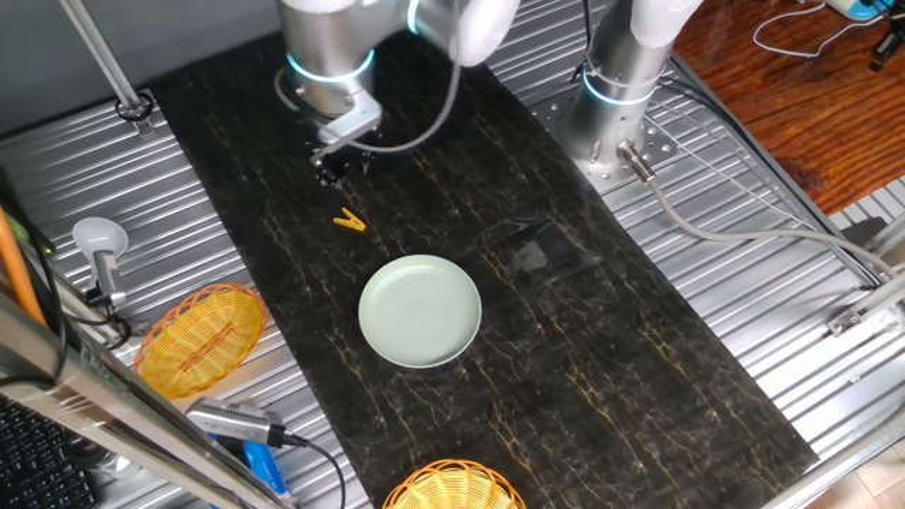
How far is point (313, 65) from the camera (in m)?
0.731
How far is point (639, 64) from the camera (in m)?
1.001
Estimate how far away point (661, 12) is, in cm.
90.2
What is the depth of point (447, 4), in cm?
69.6
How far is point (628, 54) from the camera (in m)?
0.988
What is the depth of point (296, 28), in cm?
68.1
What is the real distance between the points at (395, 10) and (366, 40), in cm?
4.8
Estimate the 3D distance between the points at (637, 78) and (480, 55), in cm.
39.9
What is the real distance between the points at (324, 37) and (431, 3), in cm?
12.1
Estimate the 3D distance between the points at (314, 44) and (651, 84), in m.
0.597
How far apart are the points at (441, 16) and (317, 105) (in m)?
0.201
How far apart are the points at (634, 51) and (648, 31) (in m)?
0.046
